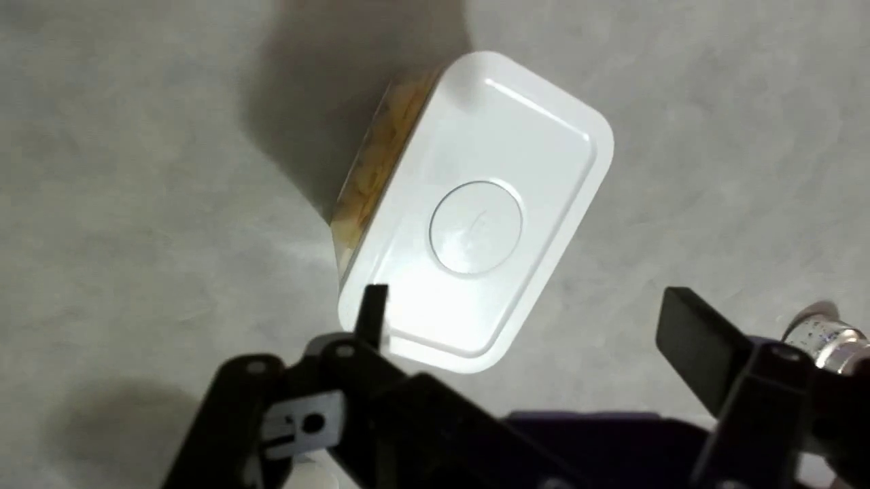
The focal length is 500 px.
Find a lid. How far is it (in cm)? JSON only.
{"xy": [503, 167], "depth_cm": 25.1}
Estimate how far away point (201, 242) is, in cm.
38.7
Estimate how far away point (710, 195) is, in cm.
49.0
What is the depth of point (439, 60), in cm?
38.4
